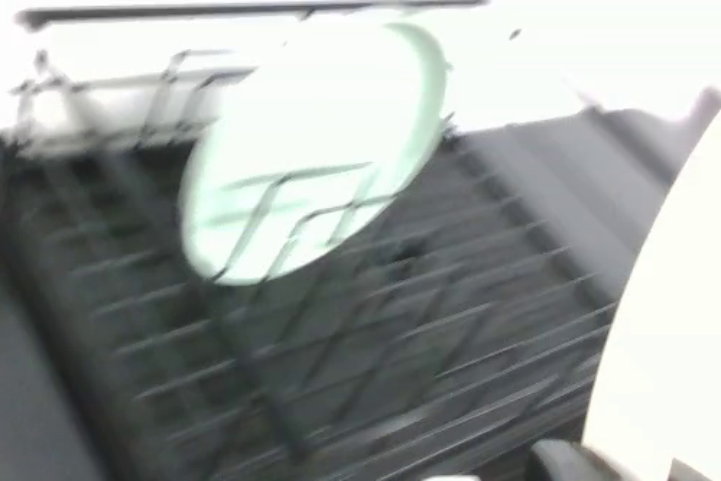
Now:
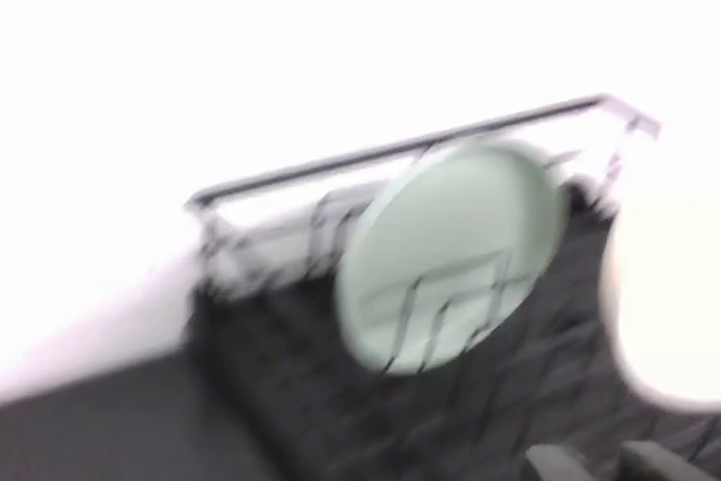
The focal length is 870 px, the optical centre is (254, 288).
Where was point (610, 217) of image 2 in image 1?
[452, 143]
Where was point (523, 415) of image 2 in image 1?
[359, 345]
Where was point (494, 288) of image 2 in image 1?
[349, 207]
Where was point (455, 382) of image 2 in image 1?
[293, 300]
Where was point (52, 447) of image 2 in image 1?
out of view
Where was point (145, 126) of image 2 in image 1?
out of view
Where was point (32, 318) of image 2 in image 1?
out of view
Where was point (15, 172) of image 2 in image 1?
out of view
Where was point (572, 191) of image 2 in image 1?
hidden
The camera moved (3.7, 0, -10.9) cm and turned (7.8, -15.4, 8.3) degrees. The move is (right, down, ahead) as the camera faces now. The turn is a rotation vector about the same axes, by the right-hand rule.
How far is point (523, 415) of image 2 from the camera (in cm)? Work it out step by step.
Same point in image 1: (359, 345)
Lens distortion: small
Corrected for the turn = (359, 345) rotated by (-7.8, 15.4, -8.3) degrees = (632, 439)
Shift in x = 632 - 523 = 109 px
Pixels from centre = 632 - 254 = 378 px
Depth = (focal length · move right - pixels from centre · move ahead) / shift = (870 · 3.7 - 378 · (-10.9)) / 109 = (3219 - (-4120.2)) / 109 = 7339.2 / 109 = 67.3 cm
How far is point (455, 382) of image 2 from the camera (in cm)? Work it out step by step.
Same point in image 1: (293, 300)
Lens distortion: small
Corrected for the turn = (293, 300) rotated by (-7.8, 15.4, -8.3) degrees = (548, 399)
Shift in x = 548 - 455 = 93 px
Pixels from centre = 548 - 254 = 294 px
Depth = (focal length · move right - pixels from centre · move ahead) / shift = (870 · 3.7 - 294 · (-10.9)) / 93 = (3219 - (-3204.6)) / 93 = 6423.6 / 93 = 69.1 cm
